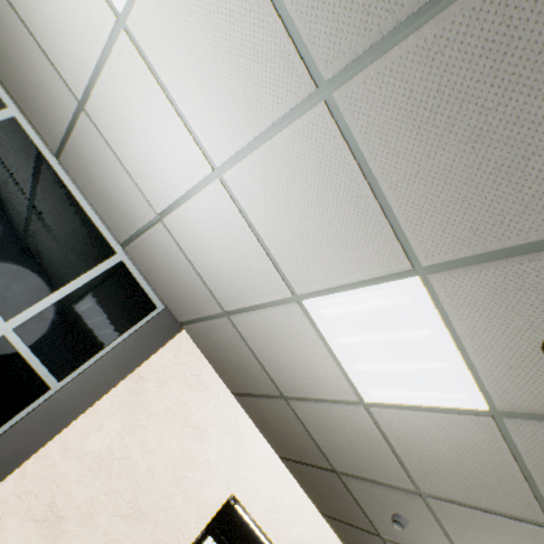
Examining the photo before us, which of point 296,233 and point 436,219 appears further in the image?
point 296,233

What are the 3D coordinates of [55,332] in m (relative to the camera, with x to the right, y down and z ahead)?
(-1.99, 0.57, 3.86)

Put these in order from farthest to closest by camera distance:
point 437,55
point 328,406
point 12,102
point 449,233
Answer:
point 12,102 → point 328,406 → point 449,233 → point 437,55

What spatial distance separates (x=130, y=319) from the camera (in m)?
4.29

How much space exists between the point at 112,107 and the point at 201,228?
104 centimetres

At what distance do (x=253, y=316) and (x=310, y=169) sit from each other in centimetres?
156

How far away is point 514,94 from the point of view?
150cm

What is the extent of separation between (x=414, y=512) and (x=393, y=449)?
0.84 meters

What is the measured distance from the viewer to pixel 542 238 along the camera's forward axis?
5.54 feet

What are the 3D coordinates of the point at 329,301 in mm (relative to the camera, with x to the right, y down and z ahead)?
(385, 199, 2734)

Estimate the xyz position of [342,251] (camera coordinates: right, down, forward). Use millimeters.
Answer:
(415, -111, 2423)

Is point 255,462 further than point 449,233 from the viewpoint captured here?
Yes

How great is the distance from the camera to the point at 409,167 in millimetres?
1891

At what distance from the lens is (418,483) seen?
3.27 metres

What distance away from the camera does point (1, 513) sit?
3.29m

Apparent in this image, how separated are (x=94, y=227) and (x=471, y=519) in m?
4.26

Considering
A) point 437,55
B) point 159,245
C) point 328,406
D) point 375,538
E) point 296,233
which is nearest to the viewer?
point 437,55

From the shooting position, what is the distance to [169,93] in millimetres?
2640

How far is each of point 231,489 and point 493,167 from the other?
420 centimetres

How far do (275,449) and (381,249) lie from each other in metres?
3.45

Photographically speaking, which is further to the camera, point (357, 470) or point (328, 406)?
point (357, 470)

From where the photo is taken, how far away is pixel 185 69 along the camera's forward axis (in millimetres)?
2436

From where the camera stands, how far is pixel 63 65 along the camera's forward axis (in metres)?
3.18
